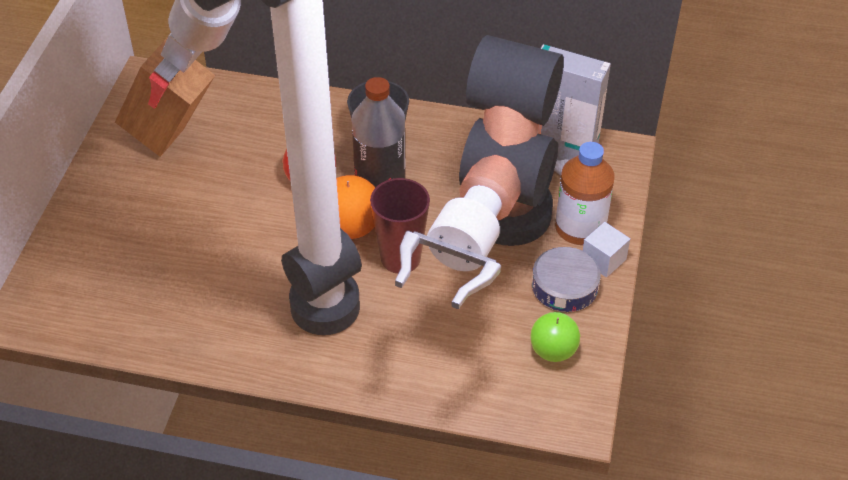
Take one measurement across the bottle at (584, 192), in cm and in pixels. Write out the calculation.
Actual size ≈ 6.6 cm
Edges: (559, 189), (610, 197)
Size in pixels = √((610 − 559)² + (197 − 189)²) = 52 px
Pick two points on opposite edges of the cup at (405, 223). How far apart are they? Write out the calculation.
Actual size ≈ 6.6 cm
Edges: (375, 229), (426, 220)
Size in pixels = √((426 − 375)² + (229 − 220)²) = 52 px
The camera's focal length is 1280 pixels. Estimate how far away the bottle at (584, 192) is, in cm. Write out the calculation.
Distance from the camera = focal length × actual size / size in pixels = 1280 × 6.6 / 52 = 162.5 cm
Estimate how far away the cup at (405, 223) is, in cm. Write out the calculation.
Distance from the camera = focal length × actual size / size in pixels = 1280 × 6.6 / 52 = 162.5 cm
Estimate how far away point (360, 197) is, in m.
1.640
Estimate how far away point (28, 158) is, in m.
1.649
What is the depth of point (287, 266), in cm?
153.8
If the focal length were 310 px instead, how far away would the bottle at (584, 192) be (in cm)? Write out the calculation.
Distance from the camera = focal length × actual size / size in pixels = 310 × 6.6 / 52 = 39.3 cm
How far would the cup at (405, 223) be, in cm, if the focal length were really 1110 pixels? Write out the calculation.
Distance from the camera = focal length × actual size / size in pixels = 1110 × 6.6 / 52 = 140.9 cm
